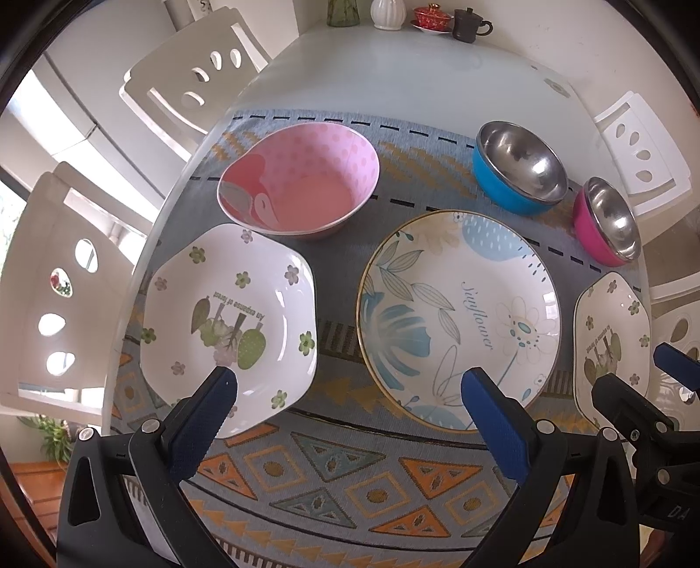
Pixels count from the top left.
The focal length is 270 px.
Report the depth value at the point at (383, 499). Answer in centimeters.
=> I'd say 18.5 centimeters.
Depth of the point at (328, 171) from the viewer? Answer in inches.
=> It's about 10.4 inches away.
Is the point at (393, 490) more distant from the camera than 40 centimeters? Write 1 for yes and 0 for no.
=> 0
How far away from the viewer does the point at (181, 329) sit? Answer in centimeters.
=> That's 22.1 centimeters.
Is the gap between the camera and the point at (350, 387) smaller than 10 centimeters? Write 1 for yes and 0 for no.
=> 0
